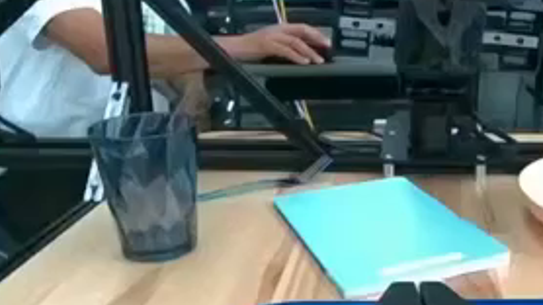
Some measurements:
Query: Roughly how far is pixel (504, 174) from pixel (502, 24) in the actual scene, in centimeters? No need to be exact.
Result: 23 centimeters
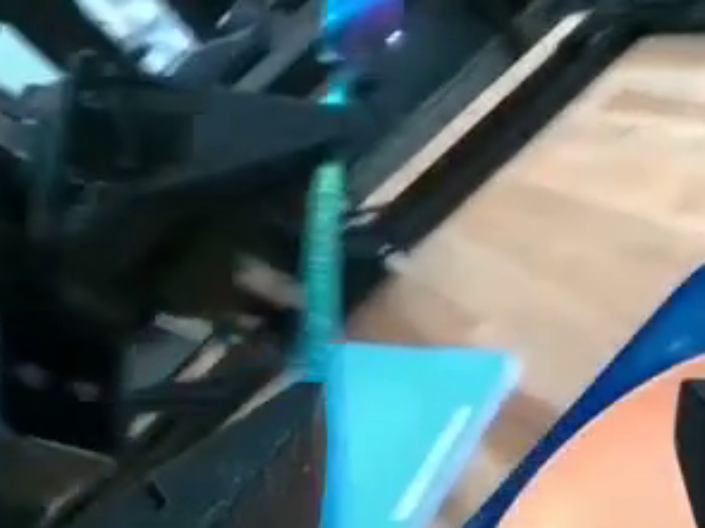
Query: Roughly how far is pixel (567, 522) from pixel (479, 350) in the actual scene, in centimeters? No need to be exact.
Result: 19 centimeters
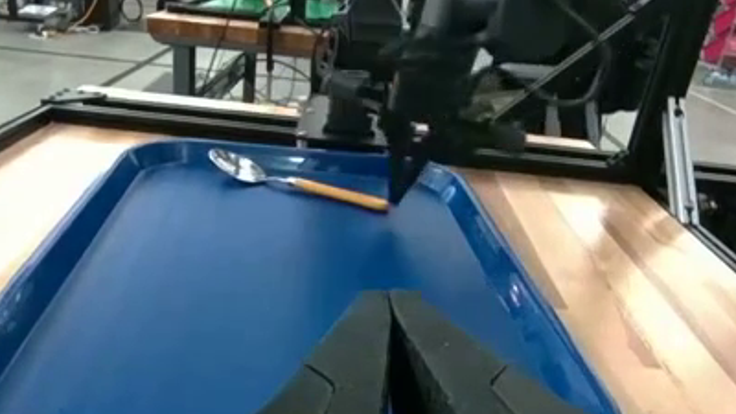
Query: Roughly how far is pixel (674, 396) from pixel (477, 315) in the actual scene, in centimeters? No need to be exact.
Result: 13 centimeters
